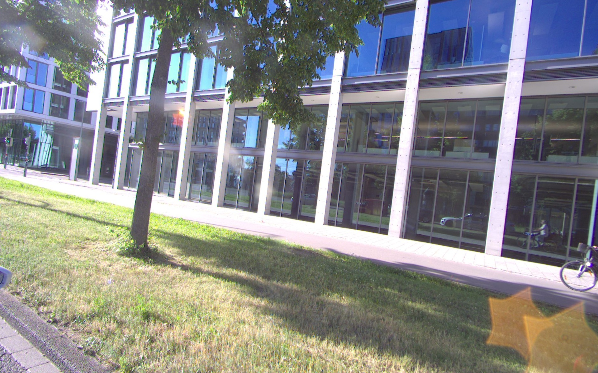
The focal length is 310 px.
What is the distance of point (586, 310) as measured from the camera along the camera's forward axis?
6.04 m

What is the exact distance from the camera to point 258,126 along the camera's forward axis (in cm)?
2246

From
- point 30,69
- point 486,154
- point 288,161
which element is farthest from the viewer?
point 288,161

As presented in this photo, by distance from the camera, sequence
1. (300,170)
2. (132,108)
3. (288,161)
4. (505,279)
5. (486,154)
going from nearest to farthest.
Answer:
1. (505,279)
2. (486,154)
3. (288,161)
4. (300,170)
5. (132,108)

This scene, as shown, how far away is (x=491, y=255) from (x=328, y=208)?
23.7 feet

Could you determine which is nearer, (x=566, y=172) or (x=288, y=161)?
(x=566, y=172)

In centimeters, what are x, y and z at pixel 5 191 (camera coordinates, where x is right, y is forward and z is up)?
(-1202, 1253, 11)

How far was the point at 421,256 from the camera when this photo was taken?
980 centimetres

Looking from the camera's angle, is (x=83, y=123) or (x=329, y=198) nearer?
(x=329, y=198)

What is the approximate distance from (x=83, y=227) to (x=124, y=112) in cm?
2179

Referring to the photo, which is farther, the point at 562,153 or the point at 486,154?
the point at 562,153

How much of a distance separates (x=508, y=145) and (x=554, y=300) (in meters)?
6.98

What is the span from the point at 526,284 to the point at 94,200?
658 inches

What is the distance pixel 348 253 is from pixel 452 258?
3.85 metres

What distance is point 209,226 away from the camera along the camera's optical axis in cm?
1099

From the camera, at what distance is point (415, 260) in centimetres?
896

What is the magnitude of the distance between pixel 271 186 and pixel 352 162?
474cm

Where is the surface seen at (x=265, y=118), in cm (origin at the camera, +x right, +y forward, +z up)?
(-86, 750, 180)

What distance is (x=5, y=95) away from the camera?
134 feet

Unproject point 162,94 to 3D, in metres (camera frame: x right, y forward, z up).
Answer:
(-2.42, 5.39, 1.69)

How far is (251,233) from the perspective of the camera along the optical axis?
10.7 m

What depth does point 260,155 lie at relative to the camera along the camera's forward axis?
2007cm

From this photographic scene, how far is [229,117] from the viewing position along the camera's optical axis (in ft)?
63.5
